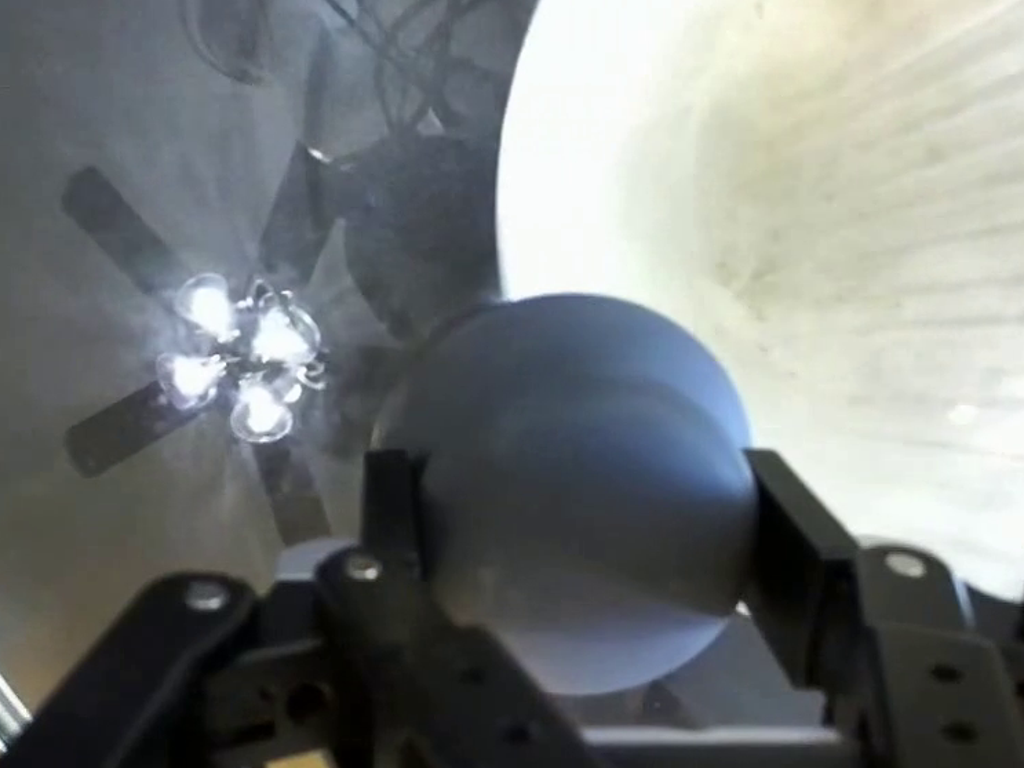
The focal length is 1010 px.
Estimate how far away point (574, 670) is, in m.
0.152
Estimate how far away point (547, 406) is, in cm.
15.0
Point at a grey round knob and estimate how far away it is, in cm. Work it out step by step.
Position in the image: (585, 542)
Endpoints: (520, 300), (649, 682)
Apparent size = √((649 − 520)² + (682 − 300)²) = 403 px
Real size ≈ 6.4 cm
Depth = focal length × real size / apparent size = 1010 × 6.4 / 403 = 16.0 cm
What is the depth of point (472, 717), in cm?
9.0
